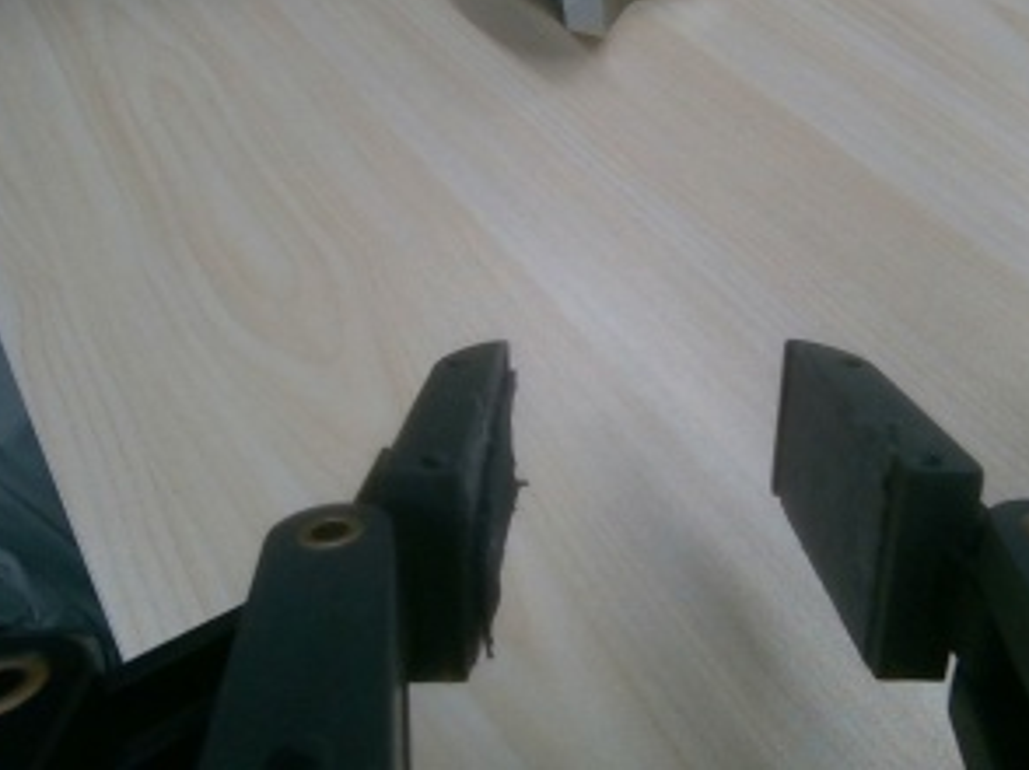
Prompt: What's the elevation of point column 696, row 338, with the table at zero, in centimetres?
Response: About 0.0 centimetres.

